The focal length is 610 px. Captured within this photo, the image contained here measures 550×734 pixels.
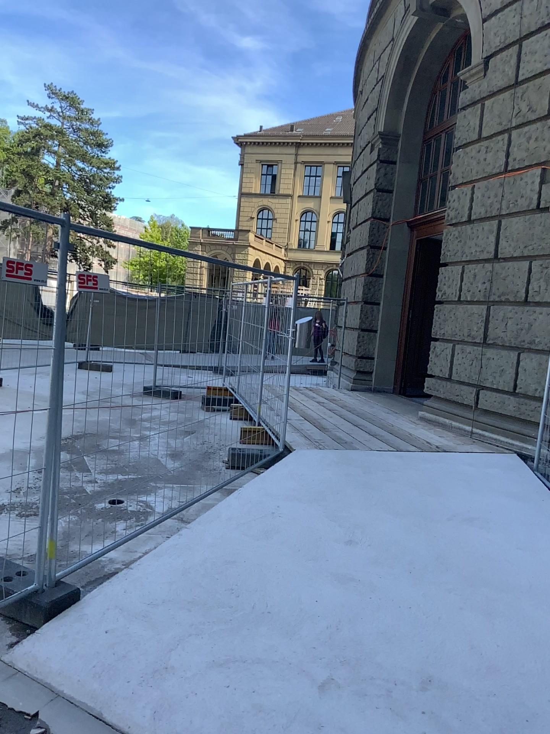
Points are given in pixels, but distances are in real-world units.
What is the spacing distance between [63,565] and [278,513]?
59.1 inches

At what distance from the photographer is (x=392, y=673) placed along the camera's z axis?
264 centimetres

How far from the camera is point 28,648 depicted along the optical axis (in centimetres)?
264

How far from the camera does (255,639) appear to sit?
111 inches

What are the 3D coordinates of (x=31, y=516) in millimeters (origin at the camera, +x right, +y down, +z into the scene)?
(-1671, 1082, 4199)

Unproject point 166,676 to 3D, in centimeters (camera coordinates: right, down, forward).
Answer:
(-45, 132, 254)

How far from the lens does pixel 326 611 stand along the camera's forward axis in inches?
122

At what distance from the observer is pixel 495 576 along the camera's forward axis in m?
3.58

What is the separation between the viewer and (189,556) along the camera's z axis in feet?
11.7

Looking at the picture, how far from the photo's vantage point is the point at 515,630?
9.92 feet

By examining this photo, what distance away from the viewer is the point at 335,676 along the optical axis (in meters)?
2.60

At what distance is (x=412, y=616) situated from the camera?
309 centimetres

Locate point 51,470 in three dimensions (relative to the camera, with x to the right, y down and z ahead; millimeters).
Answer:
(-1100, 550, 3012)

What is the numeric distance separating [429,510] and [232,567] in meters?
1.78
